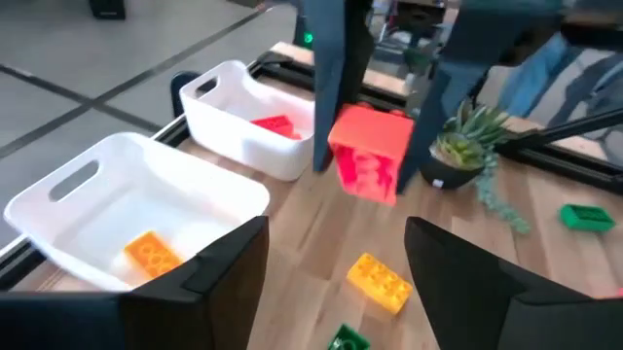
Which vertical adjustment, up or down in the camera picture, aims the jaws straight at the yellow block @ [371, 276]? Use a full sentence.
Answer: In the camera picture, the jaws need to travel toward the yellow block @ [371, 276] by going down.
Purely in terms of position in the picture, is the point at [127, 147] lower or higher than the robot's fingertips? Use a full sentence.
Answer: The point at [127, 147] is higher in the picture.
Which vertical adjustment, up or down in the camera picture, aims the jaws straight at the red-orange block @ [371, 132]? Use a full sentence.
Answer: In the camera picture, the jaws need to travel toward the red-orange block @ [371, 132] by going up.
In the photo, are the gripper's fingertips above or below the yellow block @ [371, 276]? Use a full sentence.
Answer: In the photo, the gripper's fingertips are above the yellow block @ [371, 276].
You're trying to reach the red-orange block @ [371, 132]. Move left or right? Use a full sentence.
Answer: To line up with the red-orange block @ [371, 132], the gripper must shift right.
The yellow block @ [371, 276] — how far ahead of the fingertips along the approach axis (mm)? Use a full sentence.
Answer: The axial distance from the jaws to the yellow block @ [371, 276] is 188 mm.
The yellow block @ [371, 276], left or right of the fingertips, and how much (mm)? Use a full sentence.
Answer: Taken left-right from the claw, the yellow block @ [371, 276] is located 52 mm right.
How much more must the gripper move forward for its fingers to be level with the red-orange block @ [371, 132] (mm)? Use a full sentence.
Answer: Moving straight along its axis, the tool tip reaches the level of the red-orange block @ [371, 132] after 28 mm.
